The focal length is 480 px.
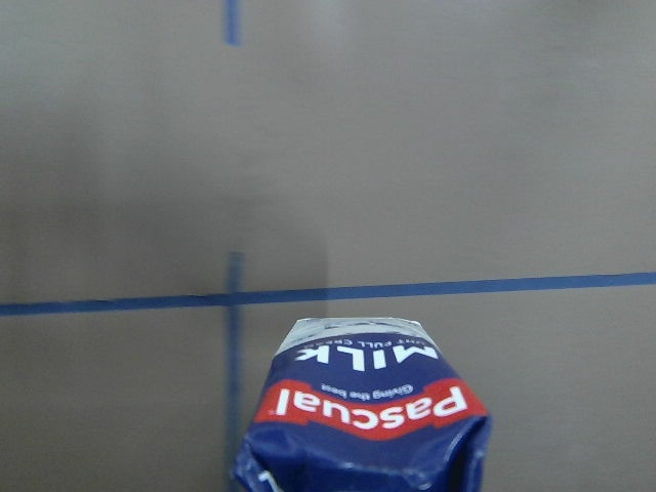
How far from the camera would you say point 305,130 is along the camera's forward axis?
380mm

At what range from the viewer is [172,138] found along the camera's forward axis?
38.0cm

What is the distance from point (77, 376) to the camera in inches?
14.89

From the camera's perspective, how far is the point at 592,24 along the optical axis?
37.9 centimetres

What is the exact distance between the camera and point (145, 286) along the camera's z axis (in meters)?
0.38

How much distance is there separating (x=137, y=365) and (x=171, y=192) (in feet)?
0.46

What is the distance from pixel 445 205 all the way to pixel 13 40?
373 millimetres

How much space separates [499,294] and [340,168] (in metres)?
0.16

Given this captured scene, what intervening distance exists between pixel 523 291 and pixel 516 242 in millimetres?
39

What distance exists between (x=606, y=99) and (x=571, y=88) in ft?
0.10

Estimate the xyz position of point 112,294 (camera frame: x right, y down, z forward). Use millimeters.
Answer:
(-172, 36, 378)

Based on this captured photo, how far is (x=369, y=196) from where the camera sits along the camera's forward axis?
0.38 m

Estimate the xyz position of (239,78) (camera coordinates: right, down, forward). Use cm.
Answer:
(-7.1, -13.6, 38.1)

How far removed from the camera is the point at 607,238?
378 mm

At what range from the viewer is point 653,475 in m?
0.37

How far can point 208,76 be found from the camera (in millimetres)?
381

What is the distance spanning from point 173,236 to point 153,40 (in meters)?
0.16

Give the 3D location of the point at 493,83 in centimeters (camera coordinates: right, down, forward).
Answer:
(13.1, -13.2, 38.0)
